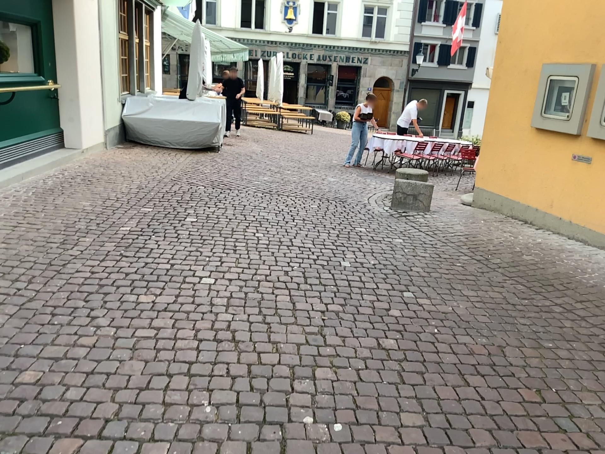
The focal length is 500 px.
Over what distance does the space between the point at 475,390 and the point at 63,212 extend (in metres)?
4.03

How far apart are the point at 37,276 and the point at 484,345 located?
113 inches

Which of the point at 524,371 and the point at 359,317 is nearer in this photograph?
the point at 524,371

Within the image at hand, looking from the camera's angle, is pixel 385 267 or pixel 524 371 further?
pixel 385 267

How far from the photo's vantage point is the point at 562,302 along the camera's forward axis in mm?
3707

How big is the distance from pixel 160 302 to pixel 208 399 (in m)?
1.05

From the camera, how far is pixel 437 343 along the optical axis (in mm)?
2871

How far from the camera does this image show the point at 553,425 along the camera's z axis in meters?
2.21

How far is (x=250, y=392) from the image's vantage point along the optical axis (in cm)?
225

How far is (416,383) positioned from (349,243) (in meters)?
2.36

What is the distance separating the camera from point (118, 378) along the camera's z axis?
90.2 inches

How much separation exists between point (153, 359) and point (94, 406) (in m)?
0.40

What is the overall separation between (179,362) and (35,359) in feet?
2.21

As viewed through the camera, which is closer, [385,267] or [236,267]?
[236,267]

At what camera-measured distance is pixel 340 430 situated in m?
2.05

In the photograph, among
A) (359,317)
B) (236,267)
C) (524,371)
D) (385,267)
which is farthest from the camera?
(385,267)

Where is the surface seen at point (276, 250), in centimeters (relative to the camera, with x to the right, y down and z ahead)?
(-18, 20, 430)

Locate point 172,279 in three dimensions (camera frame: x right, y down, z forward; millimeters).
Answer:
(-861, 356, 3465)

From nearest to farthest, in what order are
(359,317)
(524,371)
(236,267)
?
(524,371) → (359,317) → (236,267)

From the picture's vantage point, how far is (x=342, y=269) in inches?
157

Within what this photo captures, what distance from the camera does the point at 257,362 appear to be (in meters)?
2.51

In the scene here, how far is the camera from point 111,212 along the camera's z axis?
4.97 meters

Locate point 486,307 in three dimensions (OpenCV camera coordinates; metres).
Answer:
(1.30, 0.55, 3.46)
